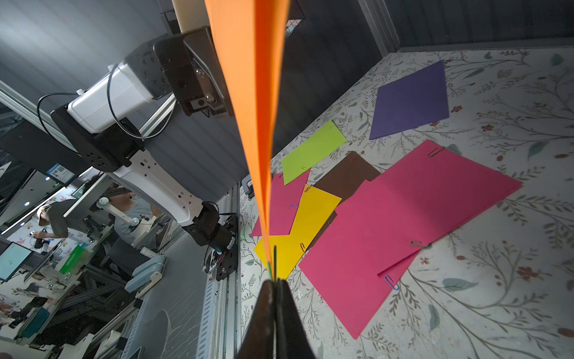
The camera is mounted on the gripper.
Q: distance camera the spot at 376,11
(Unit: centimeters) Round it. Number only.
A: 67
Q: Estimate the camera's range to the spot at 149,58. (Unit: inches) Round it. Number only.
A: 10
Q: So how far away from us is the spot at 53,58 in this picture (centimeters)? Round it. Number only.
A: 56
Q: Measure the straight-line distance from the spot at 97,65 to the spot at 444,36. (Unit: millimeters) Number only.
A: 991
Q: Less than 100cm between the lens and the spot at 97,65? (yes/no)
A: Yes.
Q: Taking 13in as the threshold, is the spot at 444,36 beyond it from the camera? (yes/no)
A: Yes.
